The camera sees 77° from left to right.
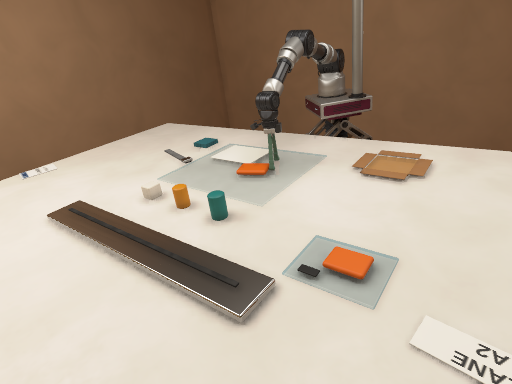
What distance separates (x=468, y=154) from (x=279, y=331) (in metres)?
1.102

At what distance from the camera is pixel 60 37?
2.490 m

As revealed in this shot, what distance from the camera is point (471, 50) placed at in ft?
7.881

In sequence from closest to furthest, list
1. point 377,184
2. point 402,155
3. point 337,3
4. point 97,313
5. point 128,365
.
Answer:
point 128,365 < point 97,313 < point 377,184 < point 402,155 < point 337,3

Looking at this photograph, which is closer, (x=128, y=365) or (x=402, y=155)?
(x=128, y=365)

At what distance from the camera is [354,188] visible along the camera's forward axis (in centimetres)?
112.0

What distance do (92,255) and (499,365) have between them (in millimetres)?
976

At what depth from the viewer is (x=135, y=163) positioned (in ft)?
5.456

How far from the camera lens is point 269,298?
2.310ft

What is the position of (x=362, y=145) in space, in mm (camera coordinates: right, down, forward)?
(499, -218, 1496)

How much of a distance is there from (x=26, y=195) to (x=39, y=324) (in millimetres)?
951

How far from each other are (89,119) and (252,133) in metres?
1.694

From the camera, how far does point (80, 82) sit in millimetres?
2663

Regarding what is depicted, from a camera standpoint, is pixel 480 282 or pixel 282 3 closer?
pixel 480 282

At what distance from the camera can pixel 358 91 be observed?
1.624m

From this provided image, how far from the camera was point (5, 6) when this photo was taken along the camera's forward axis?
2.196m

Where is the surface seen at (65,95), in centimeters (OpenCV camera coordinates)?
(-154.7, -78.4, 259.1)

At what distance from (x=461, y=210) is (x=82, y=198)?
54.34 inches

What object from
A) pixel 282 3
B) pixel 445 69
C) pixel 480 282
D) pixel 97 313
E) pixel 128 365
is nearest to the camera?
pixel 128 365

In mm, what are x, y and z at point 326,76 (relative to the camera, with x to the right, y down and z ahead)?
(379, -621, 1716)

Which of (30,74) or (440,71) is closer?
(30,74)

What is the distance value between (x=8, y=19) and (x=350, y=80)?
2.746 meters

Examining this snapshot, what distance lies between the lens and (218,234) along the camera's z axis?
3.151 feet
